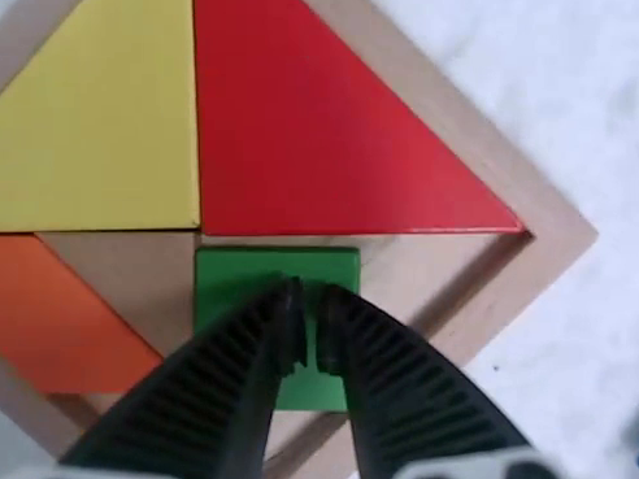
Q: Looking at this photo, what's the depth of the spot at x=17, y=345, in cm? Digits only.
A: 12.8
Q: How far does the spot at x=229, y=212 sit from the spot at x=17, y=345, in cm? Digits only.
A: 5.4
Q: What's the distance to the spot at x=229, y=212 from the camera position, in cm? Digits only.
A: 11.8
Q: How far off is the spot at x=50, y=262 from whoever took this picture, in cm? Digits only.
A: 12.4
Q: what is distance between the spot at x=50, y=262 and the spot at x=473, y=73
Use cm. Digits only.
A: 9.6
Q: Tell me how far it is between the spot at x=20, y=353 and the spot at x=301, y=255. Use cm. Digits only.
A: 6.4
